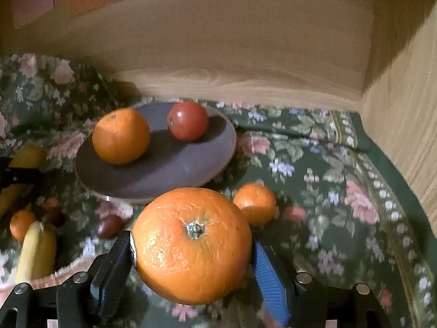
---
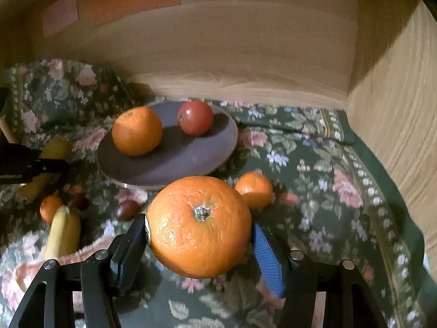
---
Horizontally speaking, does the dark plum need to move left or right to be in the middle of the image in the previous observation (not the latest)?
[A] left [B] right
B
